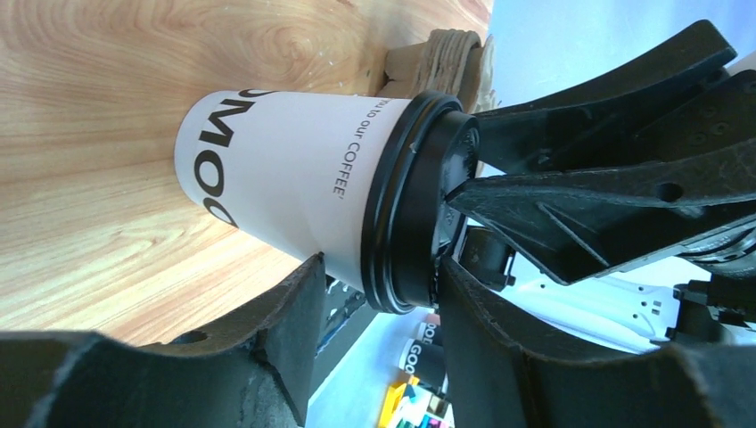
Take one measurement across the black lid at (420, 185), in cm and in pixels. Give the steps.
True size ≈ 8.1 cm
Endpoints: (398, 312), (437, 93)
Size in the image = √((437 − 398)² + (312 − 93)²) = 222 px
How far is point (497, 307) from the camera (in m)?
0.095
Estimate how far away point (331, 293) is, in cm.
37.1
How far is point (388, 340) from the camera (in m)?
0.632
